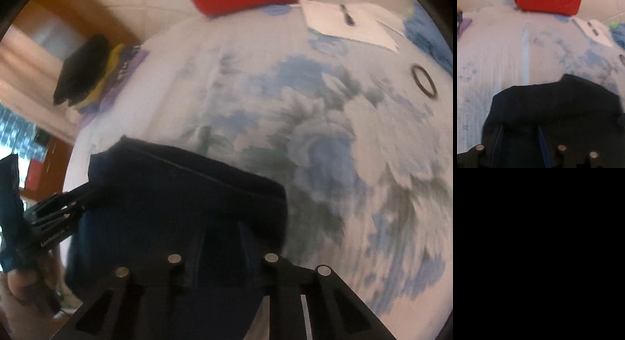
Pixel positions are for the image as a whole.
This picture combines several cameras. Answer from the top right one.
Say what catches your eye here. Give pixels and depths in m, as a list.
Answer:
- dark garment (555, 107): 0.129 m
- flowered bed (484, 68): 0.223 m

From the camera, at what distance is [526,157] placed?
0.316 feet

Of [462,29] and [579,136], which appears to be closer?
[579,136]

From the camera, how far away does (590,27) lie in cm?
46.3

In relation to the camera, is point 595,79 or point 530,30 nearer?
point 595,79

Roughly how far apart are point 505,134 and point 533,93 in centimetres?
5.8

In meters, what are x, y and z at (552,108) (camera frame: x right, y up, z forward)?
(0.014, -0.028, 0.127)

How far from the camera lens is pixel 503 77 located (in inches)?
8.57

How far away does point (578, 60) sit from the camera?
291 mm

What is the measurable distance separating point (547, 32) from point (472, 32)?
0.846 ft

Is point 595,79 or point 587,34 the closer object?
point 595,79

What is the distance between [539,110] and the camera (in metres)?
0.12

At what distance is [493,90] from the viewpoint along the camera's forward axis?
0.648ft

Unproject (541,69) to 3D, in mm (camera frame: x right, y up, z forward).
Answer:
(1, 32, 247)

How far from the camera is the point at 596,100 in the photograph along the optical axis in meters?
0.16

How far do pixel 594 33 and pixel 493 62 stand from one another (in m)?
0.46

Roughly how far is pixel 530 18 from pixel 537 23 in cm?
5.4

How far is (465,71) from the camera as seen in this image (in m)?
0.21
